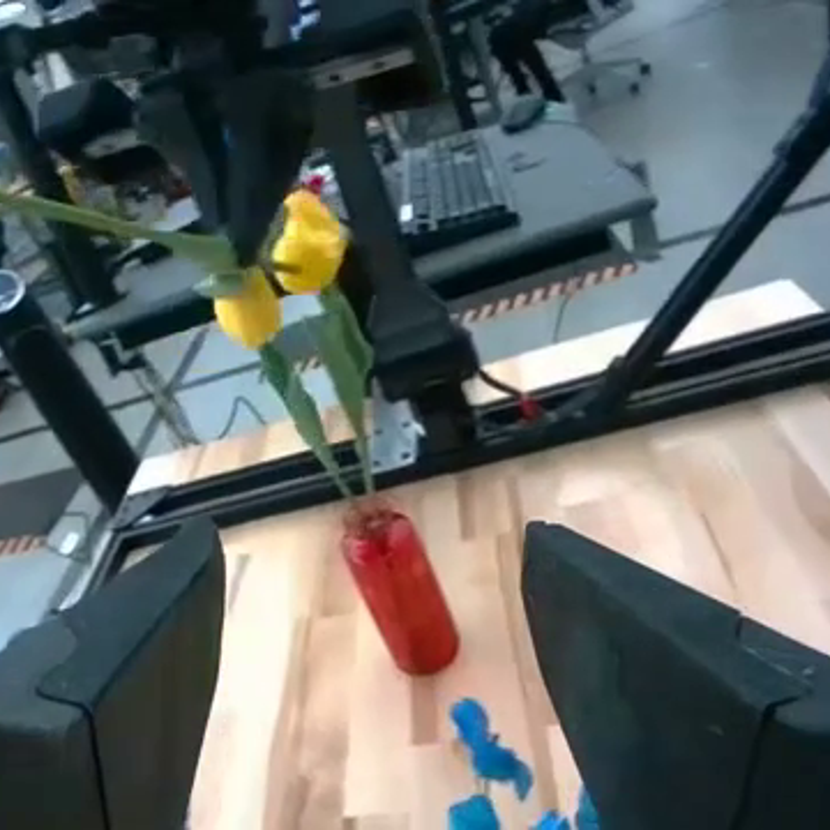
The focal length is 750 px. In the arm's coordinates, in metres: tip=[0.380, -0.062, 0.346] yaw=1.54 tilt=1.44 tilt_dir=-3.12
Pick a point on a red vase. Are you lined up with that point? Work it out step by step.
Red vase: at (400, 598)
Spot straight below the gripper: below the image
Error right in the image ≈ -0.045 m
Error up in the image ≈ 0.296 m
Image right, in the arm's axes = (cos(yaw), sin(yaw)) = (cos(1.54), sin(1.54)) = (0.031, 1.000)
Image up, in the arm's axes = (-sin(yaw), cos(yaw)) = (-1.000, 0.031)
Move = error right × image right + error up × image up = -0.045 × (0.031, 1.000) + 0.296 × (-1.000, 0.031) = (-0.297, -0.036) m
Goal = tip + move = (0.380, -0.062) + (-0.297, -0.036) = (0.083, -0.098) m
Distance to move = √((-0.297)² + (-0.036)²) = 0.299 m
Lined up (within 0.02 m)? 0.299 ≥ 0.02, so no
